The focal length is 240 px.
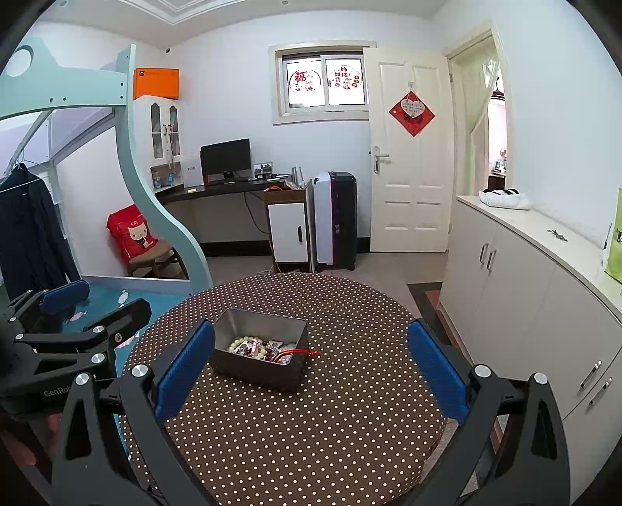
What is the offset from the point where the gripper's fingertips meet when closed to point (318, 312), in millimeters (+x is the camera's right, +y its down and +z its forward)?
(14, 81, 344)

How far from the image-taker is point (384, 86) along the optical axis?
167.6cm

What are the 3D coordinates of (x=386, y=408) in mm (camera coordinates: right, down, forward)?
(102, 208, 265)

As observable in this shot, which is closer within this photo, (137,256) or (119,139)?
(119,139)

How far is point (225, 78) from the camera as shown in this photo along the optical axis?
179.5cm

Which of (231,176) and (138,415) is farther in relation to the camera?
(231,176)

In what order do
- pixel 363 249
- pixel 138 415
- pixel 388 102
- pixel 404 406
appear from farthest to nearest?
pixel 363 249 → pixel 388 102 → pixel 404 406 → pixel 138 415

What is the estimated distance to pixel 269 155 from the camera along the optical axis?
2.117m

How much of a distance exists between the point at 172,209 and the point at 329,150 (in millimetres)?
1670

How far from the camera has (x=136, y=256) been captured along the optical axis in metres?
1.560

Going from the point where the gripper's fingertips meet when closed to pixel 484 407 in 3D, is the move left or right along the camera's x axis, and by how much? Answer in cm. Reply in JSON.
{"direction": "right", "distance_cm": 5.1}

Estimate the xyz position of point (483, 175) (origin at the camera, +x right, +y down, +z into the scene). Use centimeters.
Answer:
(178.9, -81.7, 192.3)

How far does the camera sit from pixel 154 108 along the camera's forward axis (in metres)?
1.568

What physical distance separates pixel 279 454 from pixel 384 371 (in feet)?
0.643

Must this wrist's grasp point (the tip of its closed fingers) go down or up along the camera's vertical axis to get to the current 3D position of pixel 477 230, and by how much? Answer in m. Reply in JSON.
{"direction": "up", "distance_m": 0.152}

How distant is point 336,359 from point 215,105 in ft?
8.099

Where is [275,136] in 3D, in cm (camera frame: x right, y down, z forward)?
(-33.1, -109.8, 204.8)

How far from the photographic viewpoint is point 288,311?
1.586 feet

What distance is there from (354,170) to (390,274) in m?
0.996

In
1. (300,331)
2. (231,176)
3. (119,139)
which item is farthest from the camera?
(231,176)

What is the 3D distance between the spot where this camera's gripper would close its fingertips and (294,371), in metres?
0.211

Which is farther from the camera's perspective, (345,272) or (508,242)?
(345,272)

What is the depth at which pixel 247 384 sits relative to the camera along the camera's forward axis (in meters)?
0.317

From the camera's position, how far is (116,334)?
9.1 cm

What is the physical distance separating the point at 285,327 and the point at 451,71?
2551mm

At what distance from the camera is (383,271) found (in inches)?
79.34

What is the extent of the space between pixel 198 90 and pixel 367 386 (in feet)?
8.868
